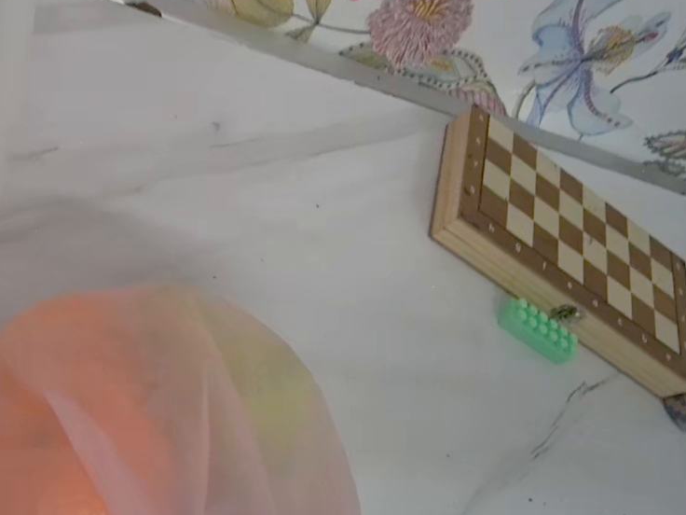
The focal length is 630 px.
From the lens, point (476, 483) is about 0.436m away.
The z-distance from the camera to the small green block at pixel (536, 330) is 0.514m.
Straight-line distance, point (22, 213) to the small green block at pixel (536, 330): 0.374m.
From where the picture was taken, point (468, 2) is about 0.560m away.
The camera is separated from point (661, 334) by 0.576m.
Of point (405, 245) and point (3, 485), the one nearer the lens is point (3, 485).
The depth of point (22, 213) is 0.306m.
